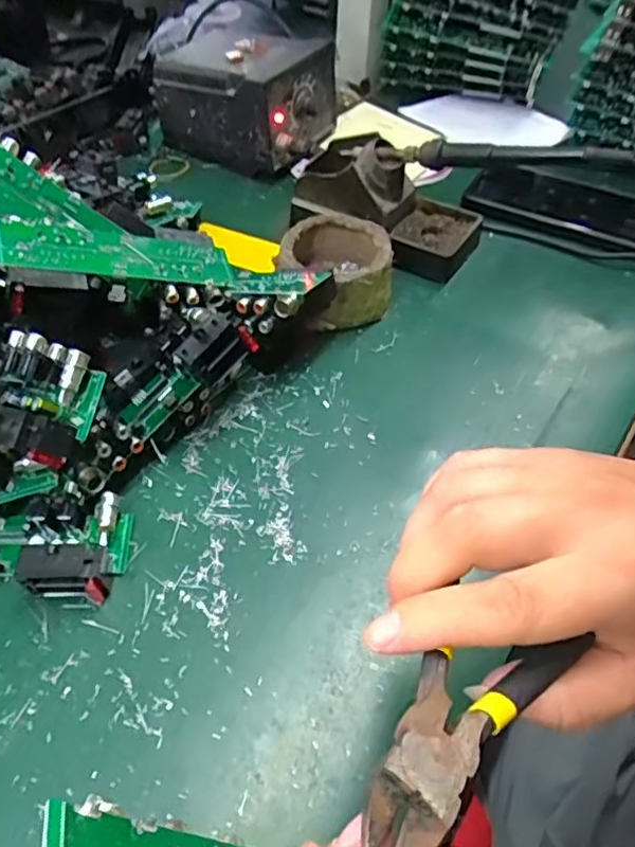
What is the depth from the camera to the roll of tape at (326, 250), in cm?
47.4
